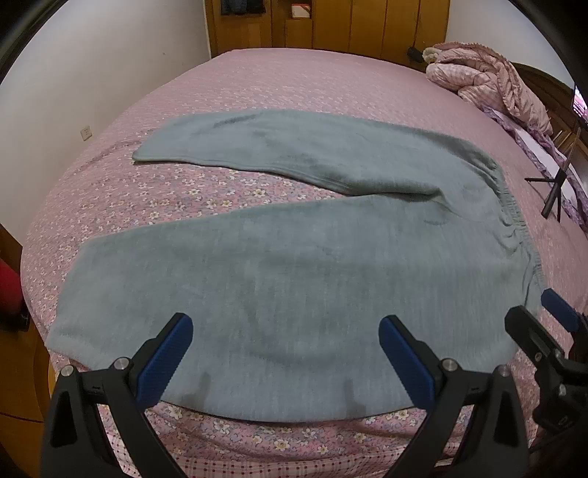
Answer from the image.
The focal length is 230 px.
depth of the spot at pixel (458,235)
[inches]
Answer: The spot at pixel (458,235) sits about 7.2 inches away.
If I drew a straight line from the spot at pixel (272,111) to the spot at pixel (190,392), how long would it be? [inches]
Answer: ~15.5 inches
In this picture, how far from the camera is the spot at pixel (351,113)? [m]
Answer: Its depth is about 0.331 metres.
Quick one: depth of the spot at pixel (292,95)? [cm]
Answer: 37.8 centimetres.
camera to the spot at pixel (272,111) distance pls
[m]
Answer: I'd say 0.328 metres.
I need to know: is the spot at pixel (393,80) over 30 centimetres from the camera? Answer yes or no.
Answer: yes
